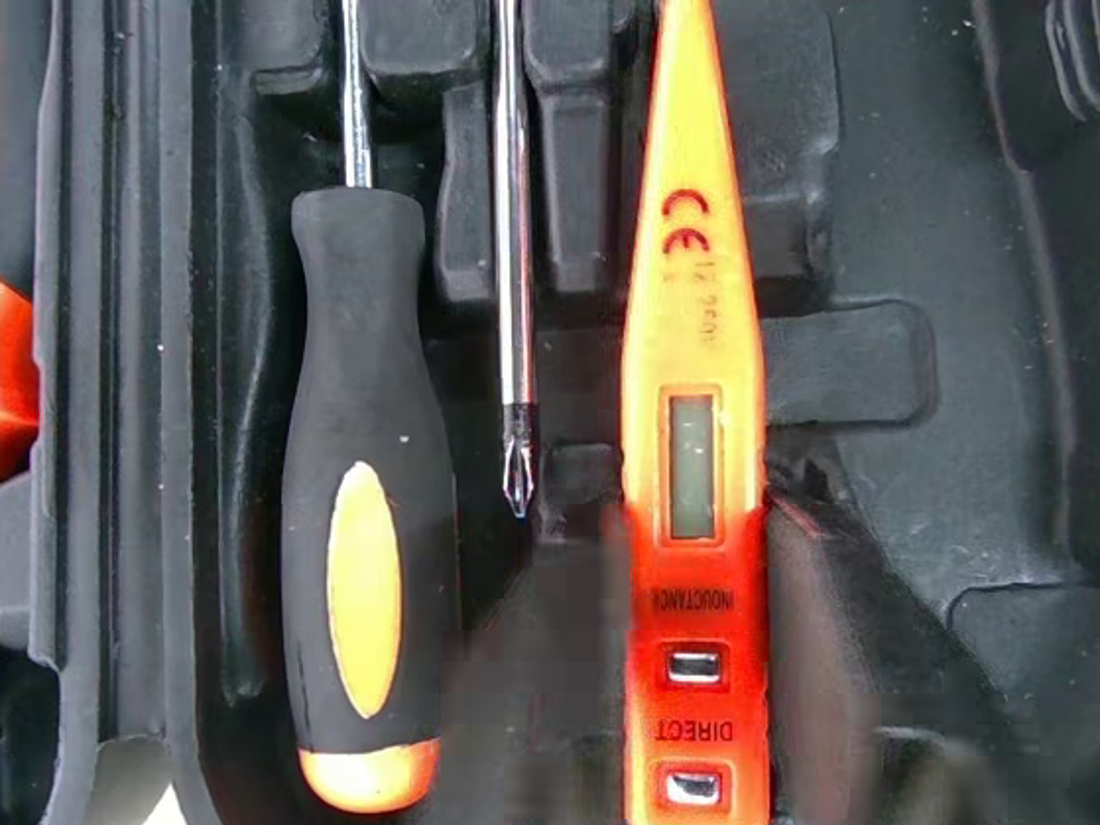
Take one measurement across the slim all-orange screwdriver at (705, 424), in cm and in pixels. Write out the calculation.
Real size ~ 1.6 cm
Edge pixels: (622, 426), (764, 424)
Size in the image = sqrt((764 - 622)**2 + (426 - 424)**2) = 142 px
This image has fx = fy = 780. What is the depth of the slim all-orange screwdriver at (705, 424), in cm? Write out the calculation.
Depth = focal length * real size / size in the image = 780 * 1.6 / 142 = 8.8 cm
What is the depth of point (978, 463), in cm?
11.6
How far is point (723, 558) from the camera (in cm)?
8.8
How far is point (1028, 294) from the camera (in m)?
0.118
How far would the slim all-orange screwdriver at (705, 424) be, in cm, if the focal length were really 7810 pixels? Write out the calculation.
Depth = focal length * real size / size in the image = 7810 * 1.6 / 142 = 88.0 cm
